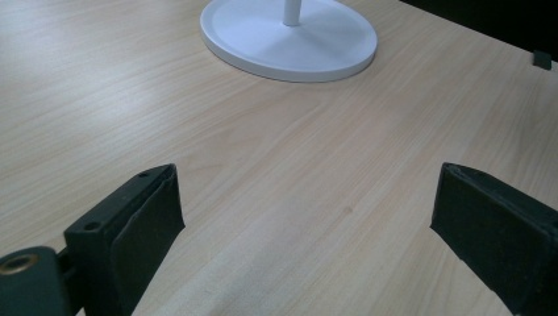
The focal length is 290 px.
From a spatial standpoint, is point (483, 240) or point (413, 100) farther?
point (413, 100)

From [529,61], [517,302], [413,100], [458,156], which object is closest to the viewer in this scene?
[517,302]

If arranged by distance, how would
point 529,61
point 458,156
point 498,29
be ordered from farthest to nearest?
point 498,29 → point 529,61 → point 458,156

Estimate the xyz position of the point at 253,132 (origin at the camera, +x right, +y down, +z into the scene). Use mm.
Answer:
(-21, -21, 231)

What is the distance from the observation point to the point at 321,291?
6.24 inches

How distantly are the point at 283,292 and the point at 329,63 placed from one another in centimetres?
21.9

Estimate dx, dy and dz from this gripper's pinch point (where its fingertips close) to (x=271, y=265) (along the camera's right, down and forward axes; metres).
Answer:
(-0.014, 0.054, 0.051)

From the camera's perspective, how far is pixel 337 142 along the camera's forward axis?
23.4 centimetres

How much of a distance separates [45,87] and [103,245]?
25.5 cm

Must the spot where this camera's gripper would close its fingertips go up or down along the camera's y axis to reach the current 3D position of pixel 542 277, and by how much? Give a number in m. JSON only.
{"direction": "down", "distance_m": 0.018}

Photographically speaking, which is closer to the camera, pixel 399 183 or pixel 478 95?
pixel 399 183

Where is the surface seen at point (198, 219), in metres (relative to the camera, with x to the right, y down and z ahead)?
(-0.051, 0.038, 0.179)

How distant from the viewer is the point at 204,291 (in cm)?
15.2

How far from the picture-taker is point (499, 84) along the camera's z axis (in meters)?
0.32

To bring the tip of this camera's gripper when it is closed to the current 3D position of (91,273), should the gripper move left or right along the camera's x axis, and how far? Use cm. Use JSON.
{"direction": "left", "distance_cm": 5.0}

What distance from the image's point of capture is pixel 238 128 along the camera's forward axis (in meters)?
0.23

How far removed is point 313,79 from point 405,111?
0.09 m

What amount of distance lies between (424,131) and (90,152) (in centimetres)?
27.1

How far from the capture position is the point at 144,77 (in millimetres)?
262

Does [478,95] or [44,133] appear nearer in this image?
[44,133]

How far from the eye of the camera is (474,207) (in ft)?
0.25

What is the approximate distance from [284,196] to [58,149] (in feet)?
0.54

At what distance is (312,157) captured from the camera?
0.724 feet

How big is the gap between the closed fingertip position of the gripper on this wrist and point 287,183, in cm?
9.0

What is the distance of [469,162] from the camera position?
235 millimetres

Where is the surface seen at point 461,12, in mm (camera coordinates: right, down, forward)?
(282, -226, 439)

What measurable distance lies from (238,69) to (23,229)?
0.21m
